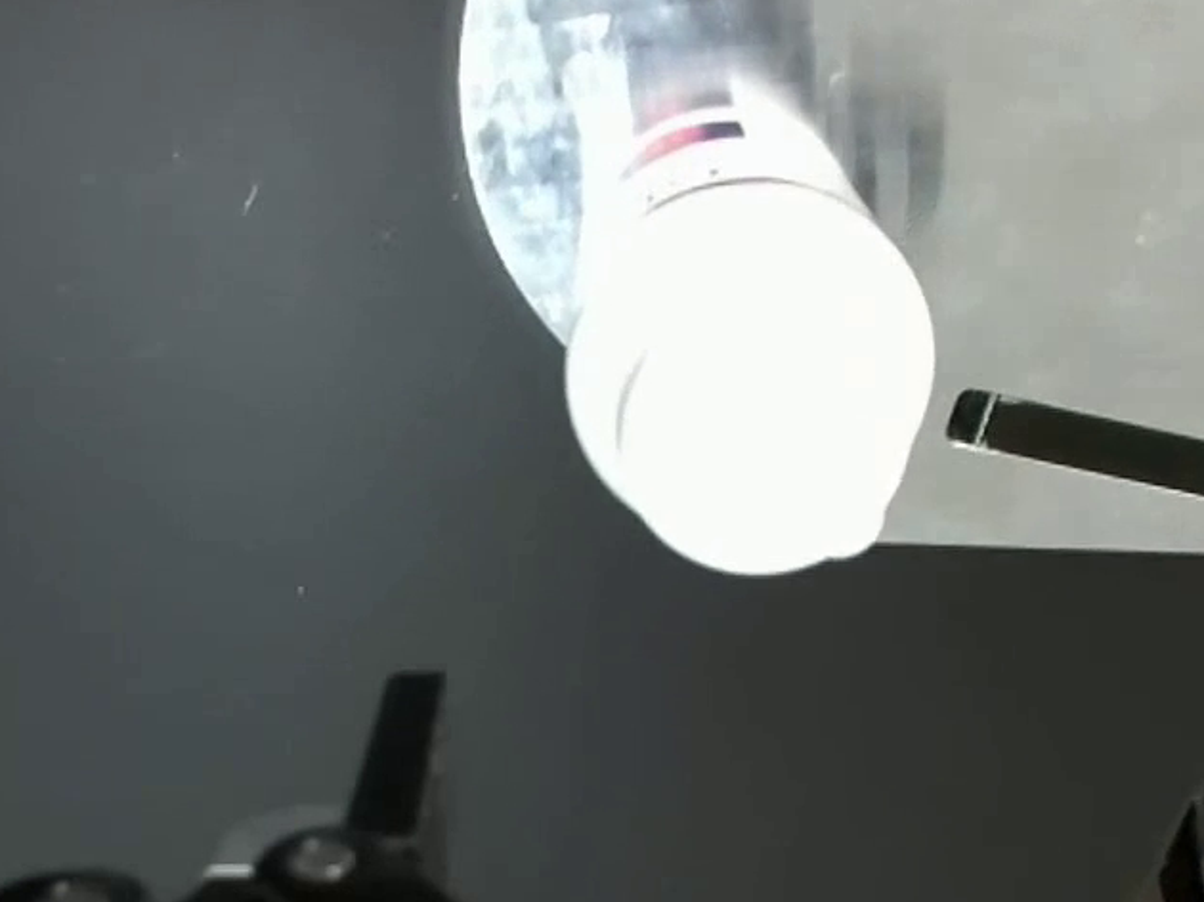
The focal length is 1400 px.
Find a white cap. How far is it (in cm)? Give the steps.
Location: (759, 394)
Endpoints: (681, 552), (818, 191)
Span in the image = sqrt((818 - 681)^2 + (552 - 191)^2) = 386 px
True span ≈ 5.6 cm
Distance from the camera = focal length * true span / span in the image = 1400 * 5.6 / 386 = 20.3 cm
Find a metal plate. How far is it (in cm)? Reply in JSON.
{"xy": [1122, 232], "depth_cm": 27.3}
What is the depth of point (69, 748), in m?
0.36
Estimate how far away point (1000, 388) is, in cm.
28.8
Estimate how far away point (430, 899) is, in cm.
11.1
